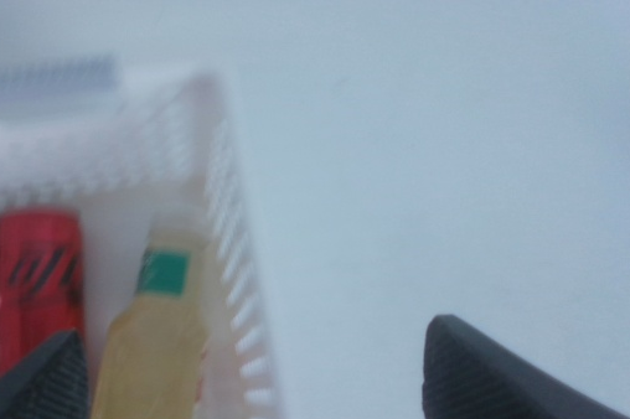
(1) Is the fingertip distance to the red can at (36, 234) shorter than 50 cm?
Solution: Yes.
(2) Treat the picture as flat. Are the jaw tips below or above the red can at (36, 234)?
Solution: Below.
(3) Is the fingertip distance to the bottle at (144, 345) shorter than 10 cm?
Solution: No.
